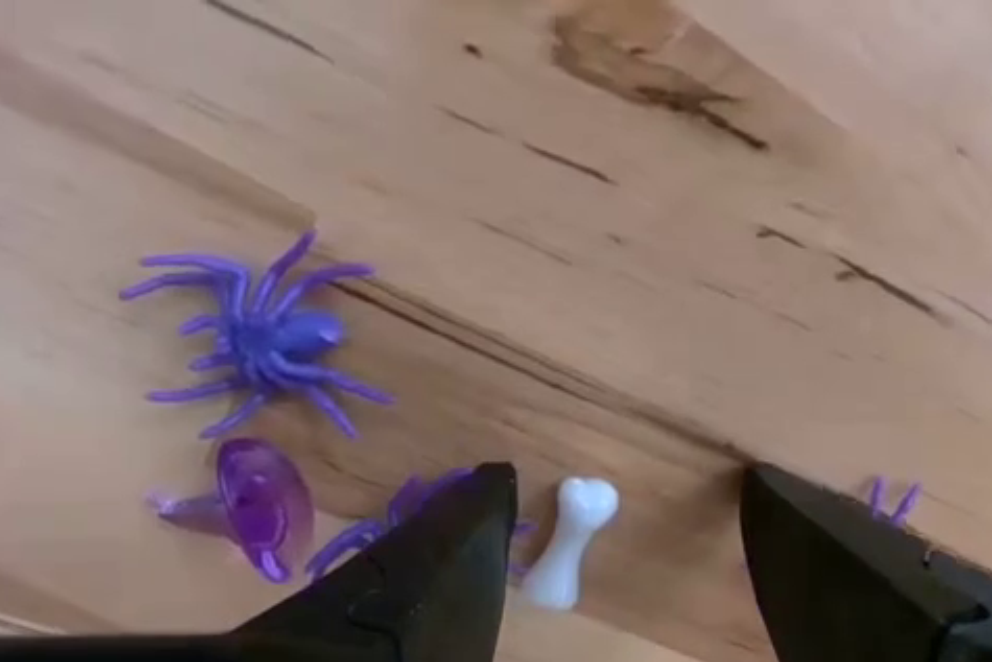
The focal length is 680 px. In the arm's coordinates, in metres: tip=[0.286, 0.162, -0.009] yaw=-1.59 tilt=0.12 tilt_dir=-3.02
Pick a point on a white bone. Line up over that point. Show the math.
White bone: pixel (571, 541)
Spot straight below the gripper: (633, 490)
Error right in the image ≈ -0.010 m
Error up in the image ≈ -0.009 m
Image right, in the arm's axes = (cos(yaw), sin(yaw)) = (cos(-1.59), sin(-1.59)) = (-0.019, -1.000)
Image up, in the arm's axes = (-sin(yaw), cos(yaw)) = (1.000, -0.019)
Move = error right × image right + error up × image up = -0.010 × (-0.019, -1.000) + (-0.009) × (1.000, -0.019) = (-0.009, 0.010) m
New position = tip + move = (0.286, 0.162) + (-0.009, 0.010) = (0.277, 0.172) m
Length of the move = √((-0.009)² + 0.010²) = 0.013 m
Lined up already (within 0.02 m)? 0.013 < 0.02, so yes
